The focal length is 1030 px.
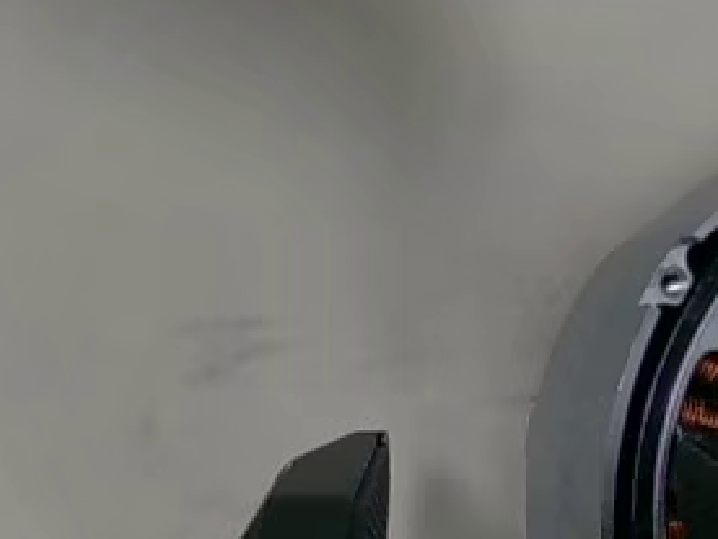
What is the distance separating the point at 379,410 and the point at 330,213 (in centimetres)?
2.5

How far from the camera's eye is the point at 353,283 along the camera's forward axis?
0.414ft

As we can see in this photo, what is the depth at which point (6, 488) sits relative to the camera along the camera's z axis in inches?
4.60

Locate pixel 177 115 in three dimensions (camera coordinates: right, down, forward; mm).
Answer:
(-21, -18, 124)

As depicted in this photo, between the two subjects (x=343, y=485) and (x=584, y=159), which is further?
(x=584, y=159)

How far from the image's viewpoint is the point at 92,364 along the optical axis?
0.120 m

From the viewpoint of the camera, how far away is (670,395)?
0.100 meters

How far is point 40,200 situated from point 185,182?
0.054 feet

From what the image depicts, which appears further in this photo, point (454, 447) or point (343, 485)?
point (454, 447)

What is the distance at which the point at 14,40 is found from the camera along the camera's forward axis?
0.121 meters

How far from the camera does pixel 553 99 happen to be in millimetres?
133

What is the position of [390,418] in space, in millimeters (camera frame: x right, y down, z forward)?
(4, 18, 125)

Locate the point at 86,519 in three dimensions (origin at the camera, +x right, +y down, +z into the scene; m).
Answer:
(-0.031, 0.029, 0.118)

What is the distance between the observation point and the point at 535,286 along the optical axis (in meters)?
0.130

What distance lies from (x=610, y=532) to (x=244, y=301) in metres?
0.051

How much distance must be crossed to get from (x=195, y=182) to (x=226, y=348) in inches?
0.79

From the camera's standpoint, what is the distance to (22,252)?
0.119 meters

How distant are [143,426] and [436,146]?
5.0cm

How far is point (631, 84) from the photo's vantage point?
0.442 ft
